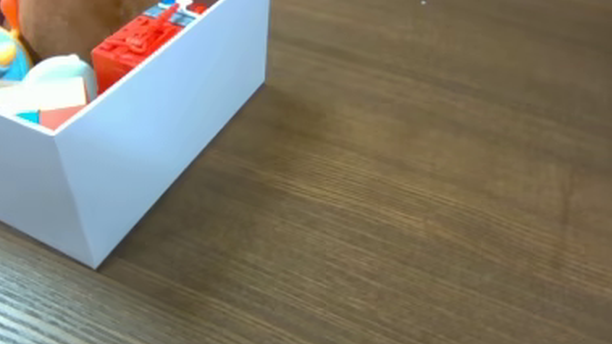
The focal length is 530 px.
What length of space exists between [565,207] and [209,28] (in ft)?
0.78

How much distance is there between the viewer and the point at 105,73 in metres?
0.28

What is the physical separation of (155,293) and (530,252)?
204 millimetres

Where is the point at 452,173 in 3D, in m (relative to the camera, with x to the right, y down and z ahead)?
(0.092, 0.001, 0.338)

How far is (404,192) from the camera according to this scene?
0.32 m

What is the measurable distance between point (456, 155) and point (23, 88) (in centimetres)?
26.4

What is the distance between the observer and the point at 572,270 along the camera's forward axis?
0.29 metres

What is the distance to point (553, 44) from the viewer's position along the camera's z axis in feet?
1.53

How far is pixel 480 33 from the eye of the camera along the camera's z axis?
1.541 feet

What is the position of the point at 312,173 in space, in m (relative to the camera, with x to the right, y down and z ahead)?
(0.003, 0.001, 0.325)

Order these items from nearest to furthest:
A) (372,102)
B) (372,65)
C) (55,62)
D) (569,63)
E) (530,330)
(530,330) < (55,62) < (372,102) < (372,65) < (569,63)

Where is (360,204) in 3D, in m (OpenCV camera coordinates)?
(0.032, 0.019, 0.310)

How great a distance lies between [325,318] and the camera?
0.25m

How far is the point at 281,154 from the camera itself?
1.096 feet

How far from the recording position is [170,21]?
0.981 feet

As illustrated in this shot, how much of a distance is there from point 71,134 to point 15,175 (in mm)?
49

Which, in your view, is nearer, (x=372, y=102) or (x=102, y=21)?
(x=102, y=21)

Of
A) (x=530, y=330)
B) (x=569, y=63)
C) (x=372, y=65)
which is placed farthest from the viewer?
(x=569, y=63)

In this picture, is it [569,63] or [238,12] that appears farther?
[569,63]

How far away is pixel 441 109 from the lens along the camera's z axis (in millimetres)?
385

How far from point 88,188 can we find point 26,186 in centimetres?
3.2

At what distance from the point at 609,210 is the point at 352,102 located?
0.576 feet

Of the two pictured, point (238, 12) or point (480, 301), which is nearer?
point (480, 301)
